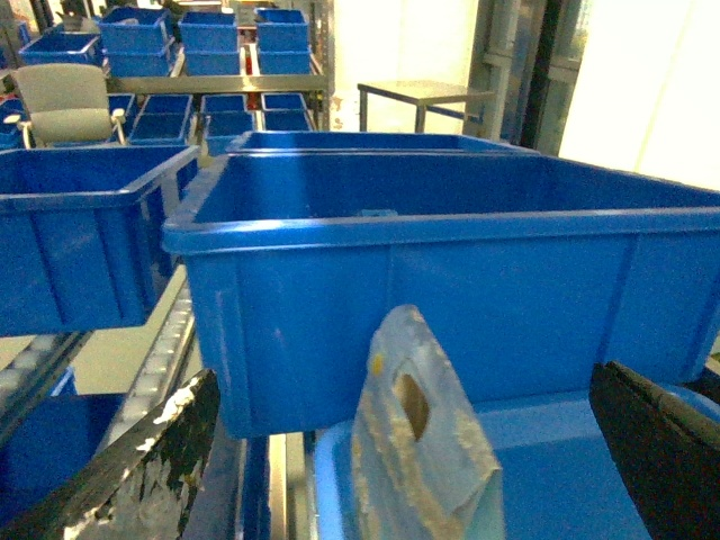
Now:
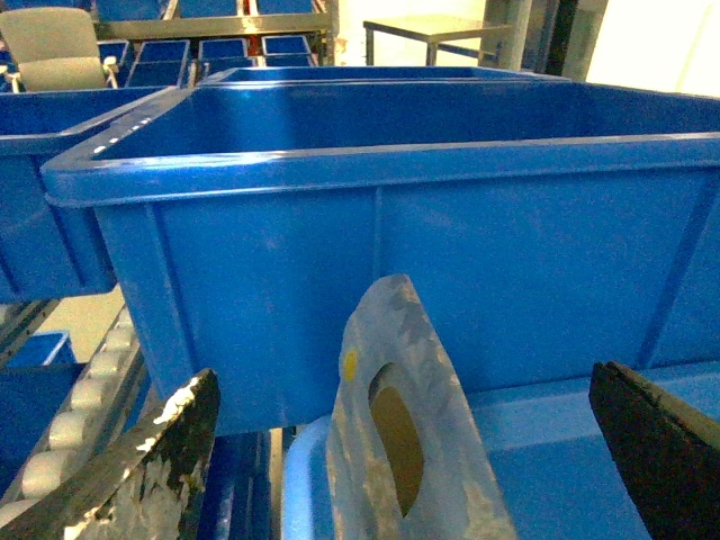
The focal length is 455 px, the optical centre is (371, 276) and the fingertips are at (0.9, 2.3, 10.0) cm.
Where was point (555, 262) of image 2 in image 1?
[523, 301]
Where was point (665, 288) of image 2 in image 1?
[606, 322]
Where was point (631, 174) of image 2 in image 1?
[578, 238]
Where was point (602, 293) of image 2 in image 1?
[560, 325]
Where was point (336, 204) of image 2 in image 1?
[361, 256]
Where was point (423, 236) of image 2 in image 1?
[423, 281]
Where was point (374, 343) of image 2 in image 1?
[394, 347]
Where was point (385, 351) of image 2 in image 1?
[402, 351]
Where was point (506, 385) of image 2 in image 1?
[488, 399]
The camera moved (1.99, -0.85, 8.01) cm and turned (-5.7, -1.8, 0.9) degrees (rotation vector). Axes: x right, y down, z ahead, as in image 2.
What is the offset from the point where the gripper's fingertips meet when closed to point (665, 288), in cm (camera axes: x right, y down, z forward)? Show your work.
Same point in image 1: (606, 322)
Lens distortion: small
Without the rotation = (606, 322) rotated by (5.7, 1.8, -0.9) degrees = (624, 273)
Disparity in x = 624 - 665 = -41 px
Pixels from centre = 624 - 371 = 253 px
Depth = (focal length * move right - pixels from centre * move ahead) / disparity = (455 * 1.99 - 253 * 8.01) / (-41) = (905.45 - 2026.53) / (-41) = -1121.08 / (-41) = 27.3 cm
Right of the camera ~ 17.9 cm
Down from the camera ~ 0.8 cm
From the fingertips = (right, down, depth) - fingertips = (17.9, 0.8, 27.3) - (0.9, 2.3, 10.0) = (17.0, -1.5, 17.3) cm
Between the fingers? no
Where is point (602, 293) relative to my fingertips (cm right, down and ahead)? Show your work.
Same point in image 1: (560, 325)
Lens distortion: small
Without the rotation = (560, 325) rotated by (5.7, 1.8, -0.9) degrees = (576, 277)
Disparity in x = 576 - 602 = -26 px
Pixels from centre = 576 - 371 = 205 px
Depth = (focal length * move right - pixels from centre * move ahead) / disparity = (455 * 1.99 - 205 * 8.01) / (-26) = (905.45 - 1642.05) / (-26) = -736.6 / (-26) = 28.3 cm
Right of the camera = (x - centre x) * depth / focal length = (602 - 371) * 28.3 / 455 = 14.4 cm
Down from the camera = (y - centre y) * depth / focal length = (293 - 276) * 28.3 / 455 = 1.1 cm
From the fingertips = (right, down, depth) - fingertips = (14.4, 1.1, 28.3) - (0.9, 2.3, 10.0) = (13.5, -1.2, 18.3) cm
Between the fingers? no
